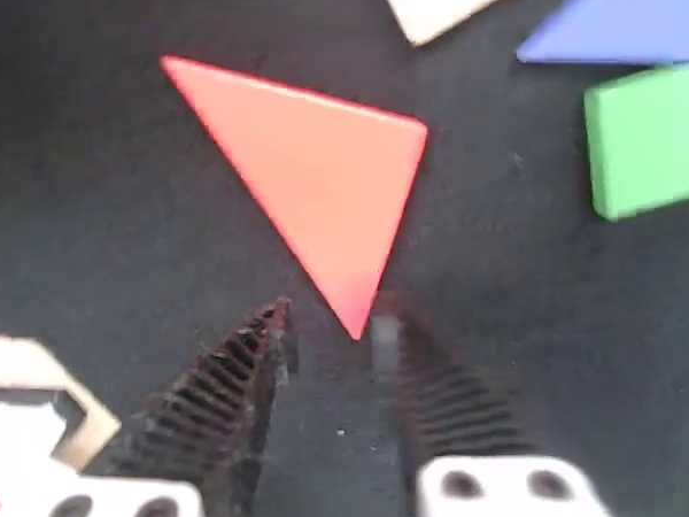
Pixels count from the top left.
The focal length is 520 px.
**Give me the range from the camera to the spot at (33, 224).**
15.1 centimetres

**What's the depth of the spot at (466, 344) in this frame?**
17.7 centimetres

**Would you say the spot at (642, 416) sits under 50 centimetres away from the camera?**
yes

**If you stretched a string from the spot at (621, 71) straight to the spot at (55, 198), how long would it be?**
16.1 centimetres

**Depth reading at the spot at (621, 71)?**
14.2 centimetres

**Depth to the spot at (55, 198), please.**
14.8 centimetres

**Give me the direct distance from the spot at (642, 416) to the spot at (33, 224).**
21.7 centimetres

